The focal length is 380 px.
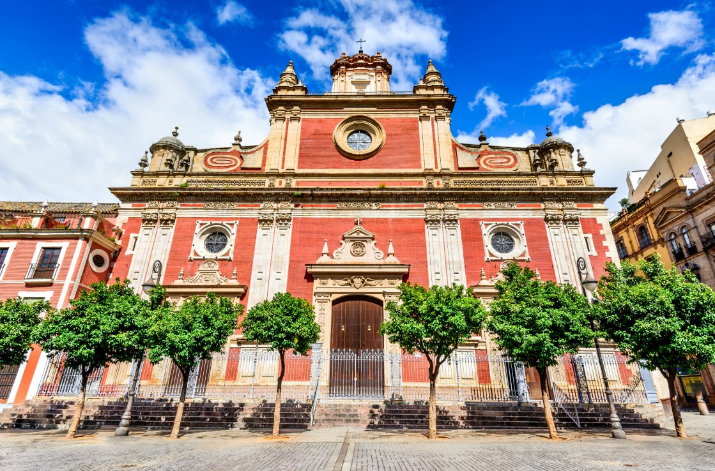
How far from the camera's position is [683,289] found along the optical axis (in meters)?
11.5

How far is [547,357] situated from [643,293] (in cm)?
354

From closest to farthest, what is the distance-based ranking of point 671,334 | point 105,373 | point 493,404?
point 671,334, point 493,404, point 105,373

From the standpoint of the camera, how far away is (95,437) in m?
11.3

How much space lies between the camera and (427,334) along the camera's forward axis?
11586mm

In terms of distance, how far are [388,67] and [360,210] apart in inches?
527

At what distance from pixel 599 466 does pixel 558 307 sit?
5518 mm

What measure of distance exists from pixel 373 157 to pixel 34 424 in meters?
19.2

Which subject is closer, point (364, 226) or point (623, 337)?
point (623, 337)

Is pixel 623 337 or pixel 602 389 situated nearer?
pixel 623 337

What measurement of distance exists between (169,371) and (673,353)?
62.9 ft

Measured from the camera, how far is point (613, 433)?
37.1ft

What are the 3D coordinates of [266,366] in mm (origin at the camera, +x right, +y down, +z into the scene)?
(-4099, 5861, 16953)

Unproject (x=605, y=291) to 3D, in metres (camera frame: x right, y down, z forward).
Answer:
(8.50, 1.94, 12.96)

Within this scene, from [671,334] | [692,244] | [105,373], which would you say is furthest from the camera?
[692,244]

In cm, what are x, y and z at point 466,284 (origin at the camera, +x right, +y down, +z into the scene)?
(541, 247, 1883)

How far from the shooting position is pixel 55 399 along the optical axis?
48.8 feet

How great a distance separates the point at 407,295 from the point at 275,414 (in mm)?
5532

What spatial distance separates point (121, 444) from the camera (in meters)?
9.96

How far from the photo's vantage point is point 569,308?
1180 centimetres

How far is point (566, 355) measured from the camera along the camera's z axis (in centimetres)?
1683

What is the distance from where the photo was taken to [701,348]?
1063cm

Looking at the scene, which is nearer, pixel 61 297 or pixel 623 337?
pixel 623 337
